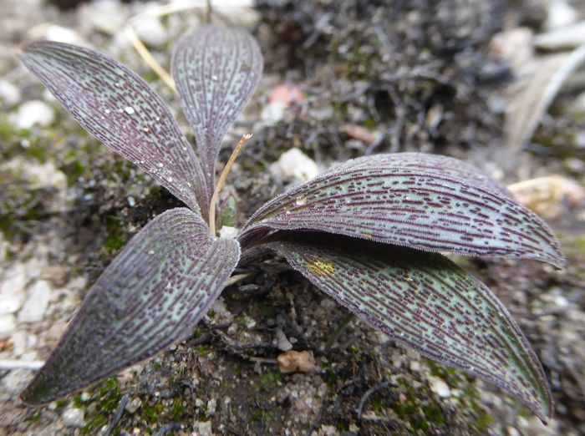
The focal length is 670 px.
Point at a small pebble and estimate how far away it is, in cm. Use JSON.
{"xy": [36, 302], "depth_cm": 10.8}
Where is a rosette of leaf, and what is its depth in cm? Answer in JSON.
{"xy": [305, 225], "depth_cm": 8.6}
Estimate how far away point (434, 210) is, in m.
0.085
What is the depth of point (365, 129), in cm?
13.7
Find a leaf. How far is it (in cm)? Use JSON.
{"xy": [412, 208], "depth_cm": 8.5}
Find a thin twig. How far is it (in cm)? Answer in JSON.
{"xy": [223, 181], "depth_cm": 10.0}
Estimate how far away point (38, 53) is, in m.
0.094
